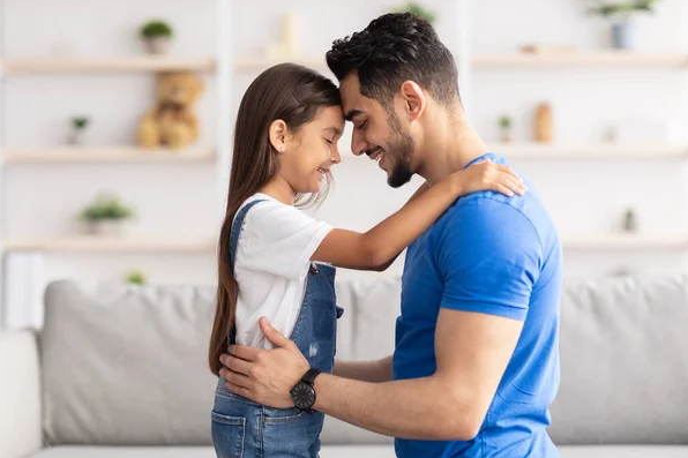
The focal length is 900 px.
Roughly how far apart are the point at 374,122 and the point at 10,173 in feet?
14.3

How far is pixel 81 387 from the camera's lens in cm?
245

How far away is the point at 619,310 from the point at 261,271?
1199 mm

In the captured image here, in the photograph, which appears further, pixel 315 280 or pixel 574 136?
pixel 574 136

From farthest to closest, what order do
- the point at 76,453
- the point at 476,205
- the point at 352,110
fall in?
the point at 76,453
the point at 352,110
the point at 476,205

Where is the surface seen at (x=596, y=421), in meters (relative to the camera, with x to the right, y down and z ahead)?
(0.67, 0.51, 2.40)

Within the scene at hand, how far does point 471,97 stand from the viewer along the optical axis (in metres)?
5.46

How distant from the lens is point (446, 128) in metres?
1.67

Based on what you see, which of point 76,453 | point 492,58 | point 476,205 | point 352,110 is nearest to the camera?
point 476,205

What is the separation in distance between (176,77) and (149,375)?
3.14 meters

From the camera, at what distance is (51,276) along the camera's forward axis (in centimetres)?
549

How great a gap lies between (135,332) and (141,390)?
0.52 feet

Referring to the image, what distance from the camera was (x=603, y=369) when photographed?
2406 mm

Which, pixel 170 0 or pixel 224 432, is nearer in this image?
pixel 224 432

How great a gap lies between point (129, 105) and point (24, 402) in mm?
3399

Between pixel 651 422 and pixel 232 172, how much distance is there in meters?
1.36

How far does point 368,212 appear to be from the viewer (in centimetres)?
547

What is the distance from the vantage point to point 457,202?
1.50 metres

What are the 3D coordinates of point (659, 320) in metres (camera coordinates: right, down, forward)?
(0.85, 0.25, 2.43)

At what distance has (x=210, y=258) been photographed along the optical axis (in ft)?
17.7

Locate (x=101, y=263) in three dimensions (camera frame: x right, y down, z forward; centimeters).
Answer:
(-148, 21, 550)

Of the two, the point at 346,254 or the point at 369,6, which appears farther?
the point at 369,6

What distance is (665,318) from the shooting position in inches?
95.8
